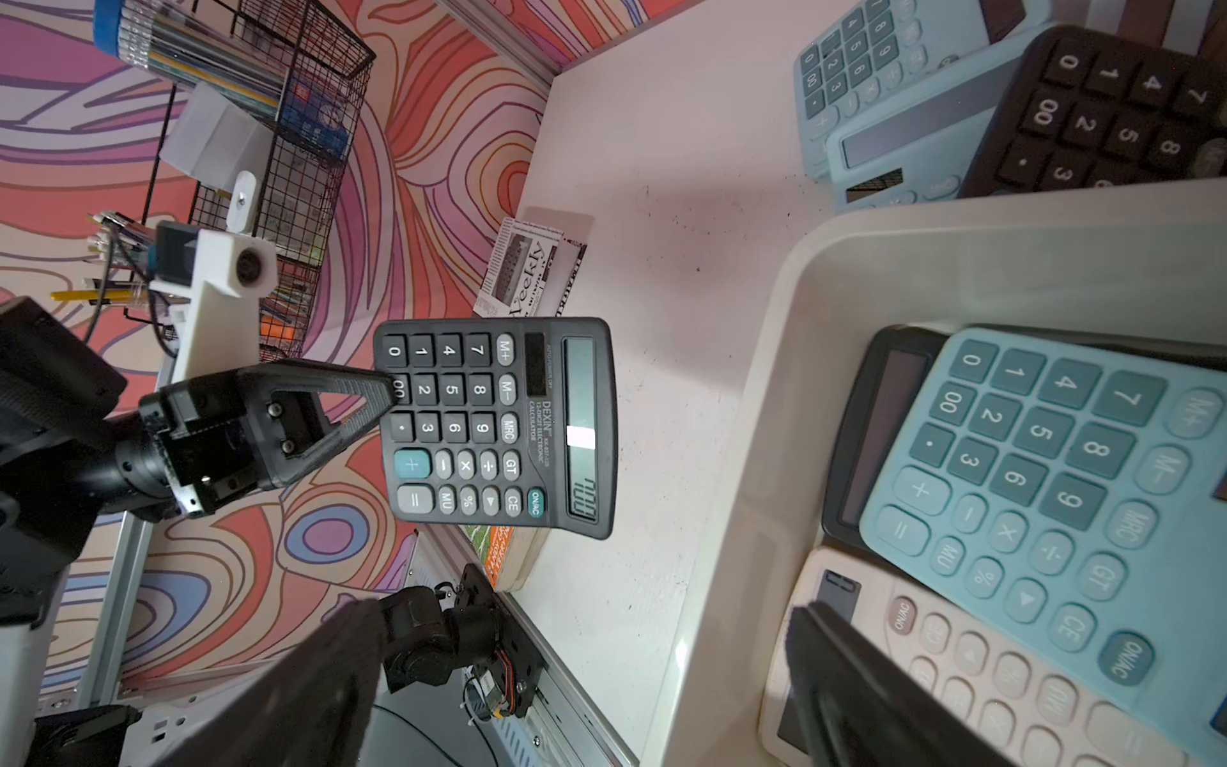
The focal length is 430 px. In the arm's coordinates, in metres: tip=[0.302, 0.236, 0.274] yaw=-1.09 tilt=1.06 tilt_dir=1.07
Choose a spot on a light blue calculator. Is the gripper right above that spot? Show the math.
Light blue calculator: pixel (1045, 504)
Where the gripper would land: (873, 582)
Offset right in the picture ≈ 0.077 m
Offset up in the picture ≈ 0.033 m
Picture right, in the arm's axes = (cos(yaw), sin(yaw)) = (cos(-1.09), sin(-1.09)) = (0.462, -0.887)
Picture up, in the arm's axes = (-sin(yaw), cos(yaw)) = (0.887, 0.462)
Move = offset right × picture right + offset up × picture up = 0.077 × (0.462, -0.887) + 0.033 × (0.887, 0.462) = (0.065, -0.053) m
Goal = tip + move = (0.302, 0.236) + (0.065, -0.053) = (0.367, 0.183) m
Distance to move = √(0.065² + (-0.053)²) = 0.084 m
Lined up (within 0.02 m)? 0.084 ≥ 0.02, so no
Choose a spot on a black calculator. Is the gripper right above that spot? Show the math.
Black calculator: pixel (500, 422)
Where the gripper would land: (873, 582)
Offset right in the picture ≈ -0.146 m
Offset up in the picture ≈ 0.083 m
Picture right, in the arm's axes = (cos(yaw), sin(yaw)) = (cos(-1.09), sin(-1.09)) = (0.462, -0.887)
Picture up, in the arm's axes = (-sin(yaw), cos(yaw)) = (0.887, 0.462)
Move = offset right × picture right + offset up × picture up = -0.146 × (0.462, -0.887) + 0.083 × (0.887, 0.462) = (0.006, 0.168) m
Goal = tip + move = (0.302, 0.236) + (0.006, 0.168) = (0.308, 0.404) m
Distance to move = √(0.006² + 0.168²) = 0.168 m
Lined up (within 0.02 m)? 0.168 ≥ 0.02, so no
